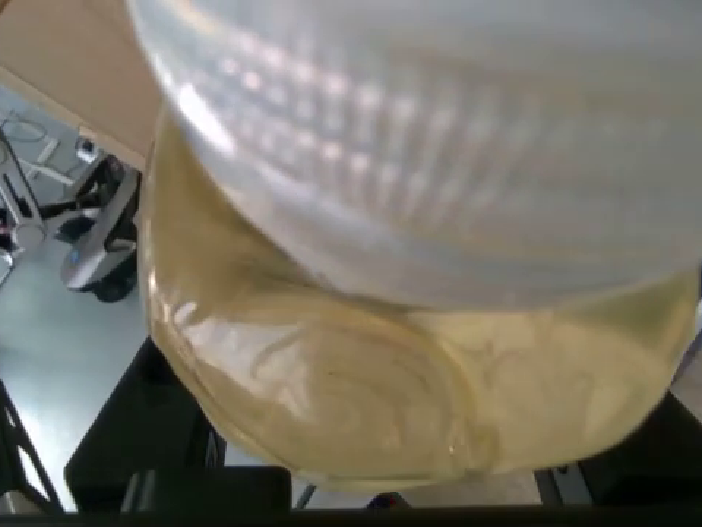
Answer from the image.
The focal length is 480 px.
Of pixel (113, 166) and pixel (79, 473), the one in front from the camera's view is pixel (79, 473).
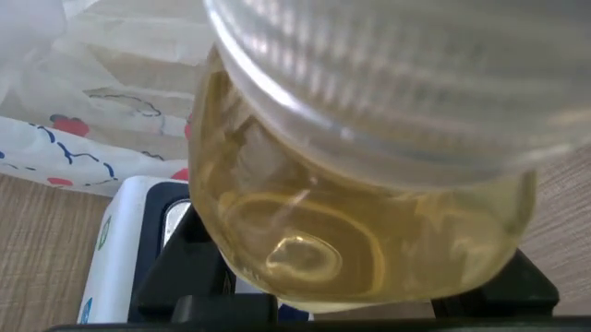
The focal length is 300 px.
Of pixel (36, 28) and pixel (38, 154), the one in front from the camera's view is pixel (38, 154).
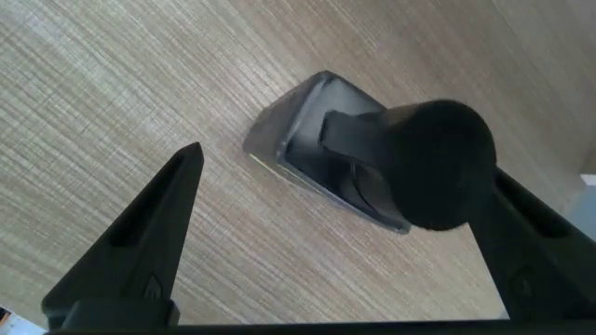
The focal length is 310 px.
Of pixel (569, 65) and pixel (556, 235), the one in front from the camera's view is pixel (556, 235).
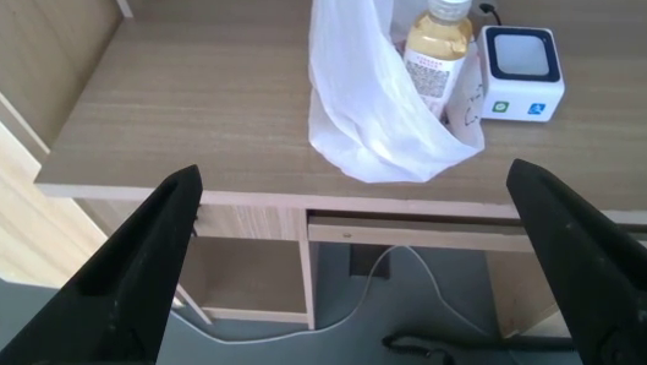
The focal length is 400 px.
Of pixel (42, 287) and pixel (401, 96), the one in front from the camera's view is pixel (401, 96).
